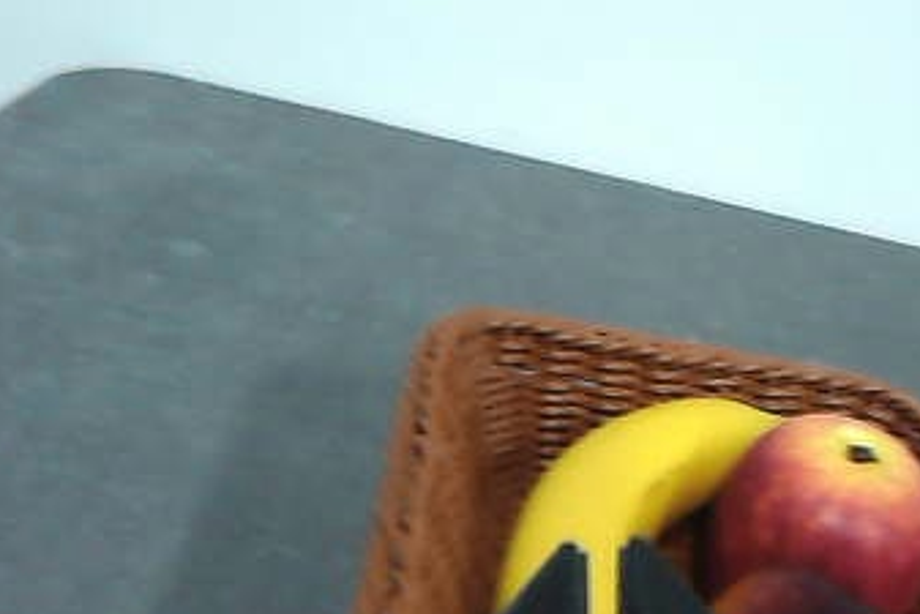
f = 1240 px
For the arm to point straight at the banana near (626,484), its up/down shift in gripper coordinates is 12.8 cm down.
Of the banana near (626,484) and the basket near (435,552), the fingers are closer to the basket.
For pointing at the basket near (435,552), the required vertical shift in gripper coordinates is down.
